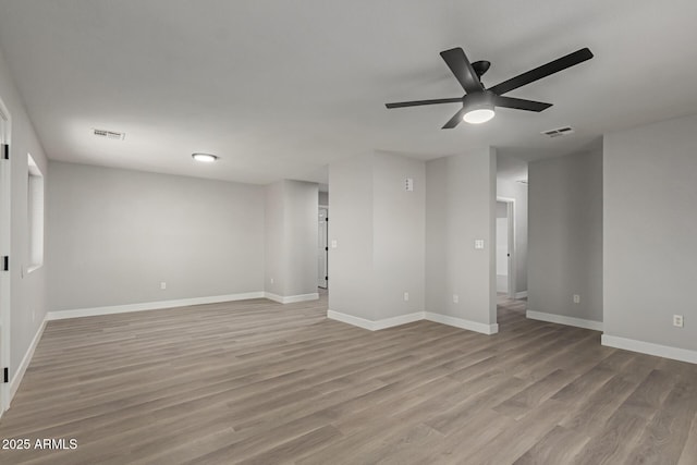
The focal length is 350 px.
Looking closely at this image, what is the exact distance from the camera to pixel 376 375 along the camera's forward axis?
3234 mm

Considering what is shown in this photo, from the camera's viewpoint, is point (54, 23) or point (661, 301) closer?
point (54, 23)

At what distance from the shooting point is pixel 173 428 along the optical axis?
231 centimetres

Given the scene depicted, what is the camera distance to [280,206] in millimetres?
7242

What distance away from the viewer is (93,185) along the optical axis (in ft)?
19.2

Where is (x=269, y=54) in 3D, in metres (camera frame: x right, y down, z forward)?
(-0.54, -1.21, 2.40)

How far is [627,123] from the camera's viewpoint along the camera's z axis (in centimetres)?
374

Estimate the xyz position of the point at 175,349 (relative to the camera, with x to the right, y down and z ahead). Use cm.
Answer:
(-198, 134, 405)

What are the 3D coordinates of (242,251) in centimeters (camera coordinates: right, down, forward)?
(-226, 39, 752)

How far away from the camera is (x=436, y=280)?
5.40 meters

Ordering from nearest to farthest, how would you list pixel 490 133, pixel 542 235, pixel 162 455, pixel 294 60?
pixel 162 455, pixel 294 60, pixel 490 133, pixel 542 235

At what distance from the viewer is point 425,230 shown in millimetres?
5566

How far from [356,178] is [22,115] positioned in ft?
12.0

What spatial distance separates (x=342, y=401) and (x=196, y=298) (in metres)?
5.10

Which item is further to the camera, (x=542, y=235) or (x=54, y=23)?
(x=542, y=235)

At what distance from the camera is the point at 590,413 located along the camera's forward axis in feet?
8.24

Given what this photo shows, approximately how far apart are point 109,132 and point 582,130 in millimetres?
5429

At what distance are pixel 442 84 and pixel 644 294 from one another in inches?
127

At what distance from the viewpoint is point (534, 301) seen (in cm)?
571

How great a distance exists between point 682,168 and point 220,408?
16.0 ft

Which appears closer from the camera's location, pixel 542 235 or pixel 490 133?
pixel 490 133

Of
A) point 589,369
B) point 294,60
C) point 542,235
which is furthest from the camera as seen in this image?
point 542,235

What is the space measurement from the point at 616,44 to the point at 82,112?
14.8 feet
